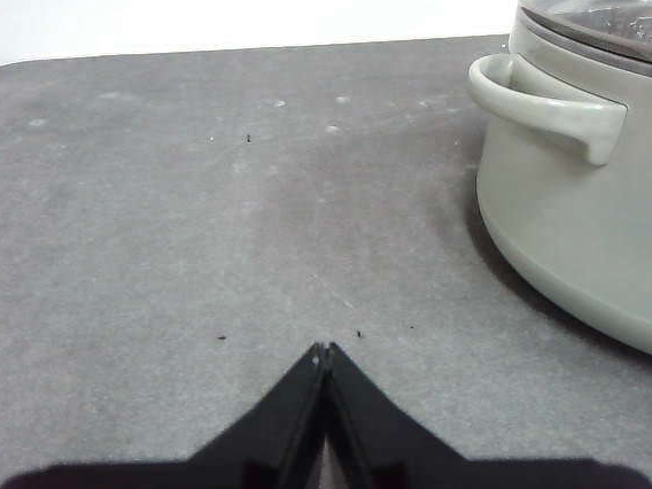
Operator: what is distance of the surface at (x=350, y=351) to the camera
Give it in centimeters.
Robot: Roughly 26.4 centimeters.
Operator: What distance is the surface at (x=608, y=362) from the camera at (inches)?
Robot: The depth is 10.0 inches.
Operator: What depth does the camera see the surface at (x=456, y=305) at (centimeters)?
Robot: 29.0 centimeters or so.
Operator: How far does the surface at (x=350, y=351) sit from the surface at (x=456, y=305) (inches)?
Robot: Close to 2.7 inches.
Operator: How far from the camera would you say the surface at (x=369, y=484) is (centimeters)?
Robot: It's roughly 7.2 centimeters from the lens.
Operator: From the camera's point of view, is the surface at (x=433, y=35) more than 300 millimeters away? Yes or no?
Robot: yes
